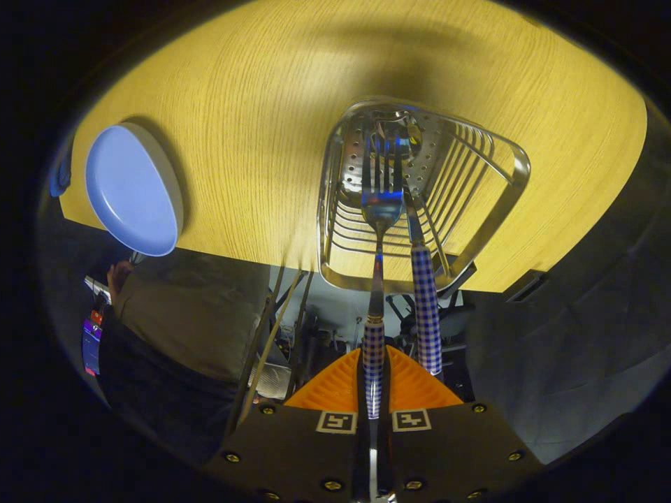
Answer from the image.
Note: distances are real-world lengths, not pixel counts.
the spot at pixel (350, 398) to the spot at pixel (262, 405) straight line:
3.8 centimeters
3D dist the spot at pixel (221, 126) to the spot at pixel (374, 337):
22.0 centimeters
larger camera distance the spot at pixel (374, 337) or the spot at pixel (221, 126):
the spot at pixel (221, 126)
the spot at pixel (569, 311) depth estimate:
40.6 centimeters
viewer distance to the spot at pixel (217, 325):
35.3 centimeters
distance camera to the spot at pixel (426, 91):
11.8 centimeters
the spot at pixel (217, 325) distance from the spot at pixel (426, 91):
46.0 centimeters
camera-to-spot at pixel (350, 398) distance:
7.8 centimeters
